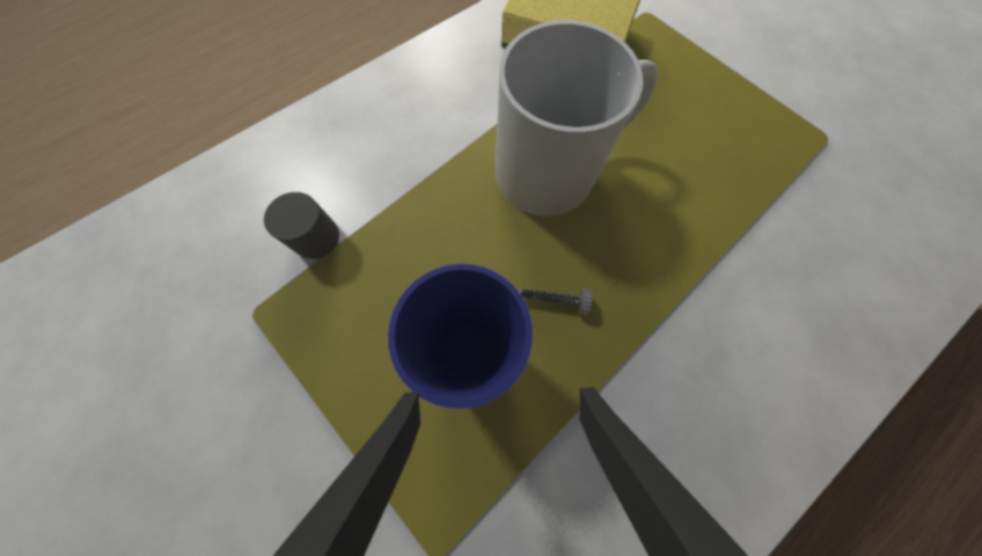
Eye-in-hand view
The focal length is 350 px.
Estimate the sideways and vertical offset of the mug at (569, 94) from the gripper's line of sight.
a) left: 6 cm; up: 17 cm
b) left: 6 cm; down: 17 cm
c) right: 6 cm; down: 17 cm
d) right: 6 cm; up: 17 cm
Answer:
d
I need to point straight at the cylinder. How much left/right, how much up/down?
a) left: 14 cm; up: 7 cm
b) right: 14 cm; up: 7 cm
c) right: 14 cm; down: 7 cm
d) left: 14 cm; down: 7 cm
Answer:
a
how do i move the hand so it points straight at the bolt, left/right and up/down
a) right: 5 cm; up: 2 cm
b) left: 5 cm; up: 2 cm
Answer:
a
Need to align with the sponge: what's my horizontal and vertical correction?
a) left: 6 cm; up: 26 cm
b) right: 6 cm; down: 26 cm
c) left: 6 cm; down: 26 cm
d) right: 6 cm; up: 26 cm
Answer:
d
